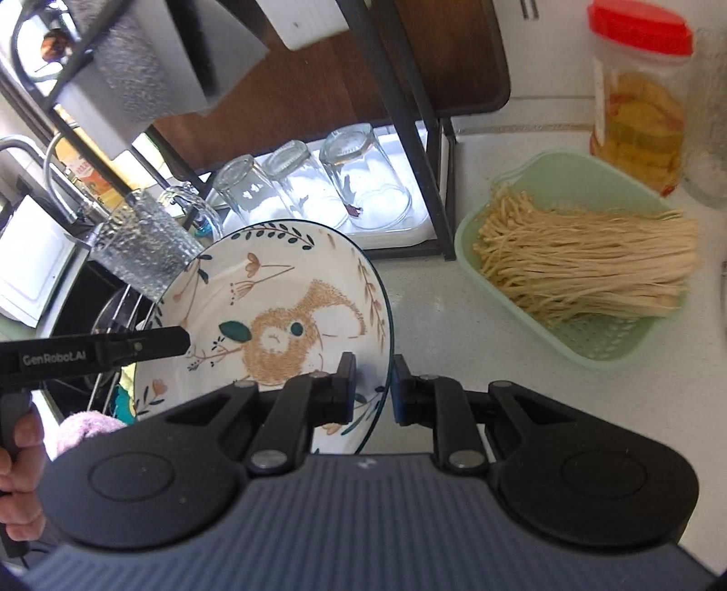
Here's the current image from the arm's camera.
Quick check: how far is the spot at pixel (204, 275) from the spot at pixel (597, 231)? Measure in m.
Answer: 0.248 meters
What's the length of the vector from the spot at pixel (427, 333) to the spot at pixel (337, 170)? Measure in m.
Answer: 0.159 meters
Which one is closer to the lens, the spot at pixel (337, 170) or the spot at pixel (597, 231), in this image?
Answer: the spot at pixel (597, 231)
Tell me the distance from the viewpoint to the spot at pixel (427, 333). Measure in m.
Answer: 0.249 meters
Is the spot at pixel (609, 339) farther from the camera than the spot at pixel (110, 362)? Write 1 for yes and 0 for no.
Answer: 1
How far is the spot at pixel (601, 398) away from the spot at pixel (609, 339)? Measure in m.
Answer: 0.040 meters
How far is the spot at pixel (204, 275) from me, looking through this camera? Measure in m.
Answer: 0.206 meters
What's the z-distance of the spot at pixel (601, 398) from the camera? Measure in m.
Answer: 0.172 meters
